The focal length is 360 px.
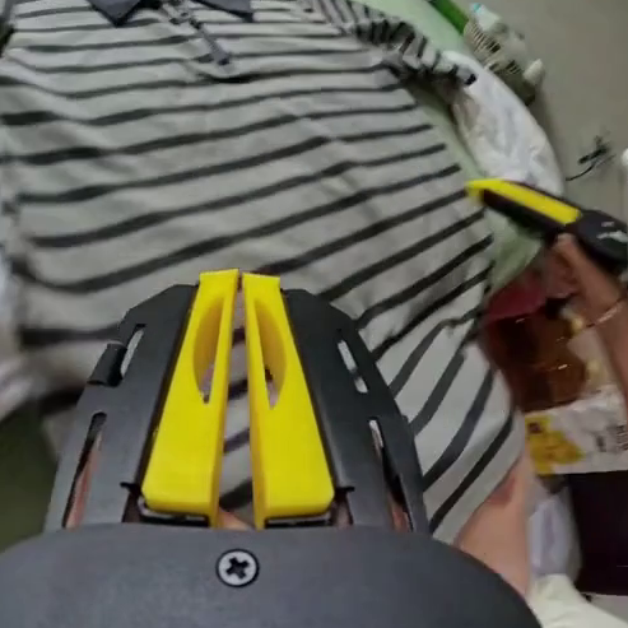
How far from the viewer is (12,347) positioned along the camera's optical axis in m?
0.151

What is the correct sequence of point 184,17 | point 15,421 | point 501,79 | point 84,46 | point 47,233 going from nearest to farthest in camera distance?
point 15,421
point 47,233
point 84,46
point 184,17
point 501,79

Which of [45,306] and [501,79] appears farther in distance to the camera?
[501,79]

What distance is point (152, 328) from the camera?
9.0 cm

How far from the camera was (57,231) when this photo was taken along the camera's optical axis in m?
0.215

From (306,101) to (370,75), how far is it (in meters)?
0.152

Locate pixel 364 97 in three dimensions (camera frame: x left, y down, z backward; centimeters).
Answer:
(-8.0, -29.1, -43.7)

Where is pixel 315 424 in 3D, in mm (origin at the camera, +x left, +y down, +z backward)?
(-1, 25, -79)

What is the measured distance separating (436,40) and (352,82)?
23.03 inches

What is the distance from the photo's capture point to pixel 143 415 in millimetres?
70

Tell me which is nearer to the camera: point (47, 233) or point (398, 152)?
point (47, 233)

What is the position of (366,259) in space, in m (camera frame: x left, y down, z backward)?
(-0.054, -0.055, -0.362)

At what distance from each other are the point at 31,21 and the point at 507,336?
5.265 feet

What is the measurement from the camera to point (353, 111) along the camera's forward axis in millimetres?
417

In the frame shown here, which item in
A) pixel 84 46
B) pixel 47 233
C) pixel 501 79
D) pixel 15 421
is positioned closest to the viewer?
pixel 15 421

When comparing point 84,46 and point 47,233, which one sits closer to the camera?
point 47,233

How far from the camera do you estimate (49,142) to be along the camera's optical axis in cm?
21.3

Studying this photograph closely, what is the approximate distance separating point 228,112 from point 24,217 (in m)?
0.228

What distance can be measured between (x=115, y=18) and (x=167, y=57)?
3.49 inches

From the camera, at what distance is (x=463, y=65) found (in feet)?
1.808

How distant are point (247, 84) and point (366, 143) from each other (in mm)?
158

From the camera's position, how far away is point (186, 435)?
70mm

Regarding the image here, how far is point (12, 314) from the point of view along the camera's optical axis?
15.3 cm
